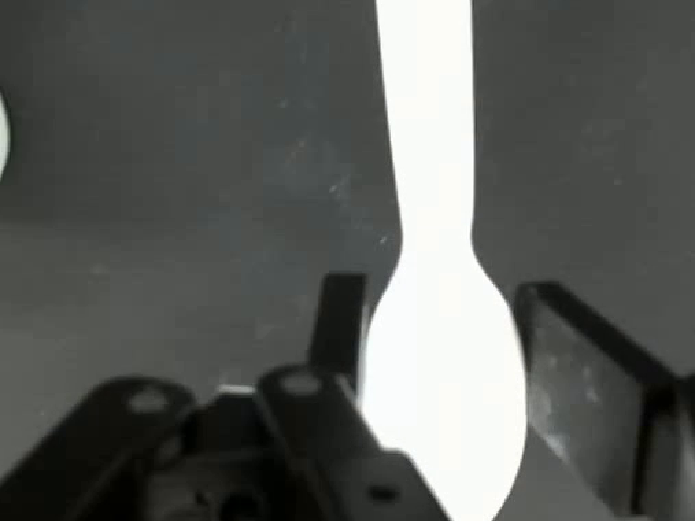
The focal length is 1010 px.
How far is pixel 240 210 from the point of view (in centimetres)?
27.6

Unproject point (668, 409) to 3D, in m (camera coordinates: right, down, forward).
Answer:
(0.040, 0.018, 0.130)

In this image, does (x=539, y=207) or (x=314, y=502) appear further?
(x=539, y=207)

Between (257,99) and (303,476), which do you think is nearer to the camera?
(303,476)

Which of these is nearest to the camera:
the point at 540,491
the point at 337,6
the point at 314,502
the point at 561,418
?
the point at 314,502

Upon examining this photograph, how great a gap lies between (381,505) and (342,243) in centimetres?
18.3

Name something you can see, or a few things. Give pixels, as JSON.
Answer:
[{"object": "spoon", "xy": [422, 25]}]

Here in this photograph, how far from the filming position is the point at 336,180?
26.7 centimetres

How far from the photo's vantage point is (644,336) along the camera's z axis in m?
0.29

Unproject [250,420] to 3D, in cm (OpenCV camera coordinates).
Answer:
(-1.2, 2.0, 12.6)

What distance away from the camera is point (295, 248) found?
281 millimetres

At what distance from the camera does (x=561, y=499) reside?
33.8 cm

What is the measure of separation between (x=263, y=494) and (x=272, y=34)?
0.496ft

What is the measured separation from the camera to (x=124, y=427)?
0.11 meters

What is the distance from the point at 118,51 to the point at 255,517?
162 mm

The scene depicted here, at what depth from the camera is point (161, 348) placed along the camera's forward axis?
311mm

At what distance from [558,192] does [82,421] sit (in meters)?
0.17

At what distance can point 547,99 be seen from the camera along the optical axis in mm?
248
